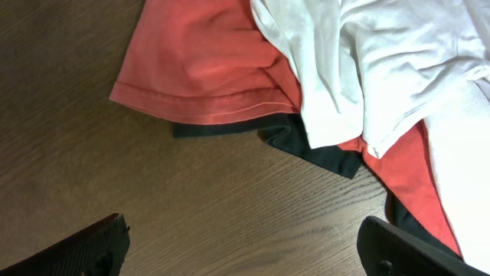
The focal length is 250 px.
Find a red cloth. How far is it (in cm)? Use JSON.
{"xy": [207, 75], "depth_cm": 19.6}
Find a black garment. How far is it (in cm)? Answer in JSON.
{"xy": [279, 127], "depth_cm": 19.5}
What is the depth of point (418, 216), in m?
0.203
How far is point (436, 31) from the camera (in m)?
0.173
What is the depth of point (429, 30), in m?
0.172
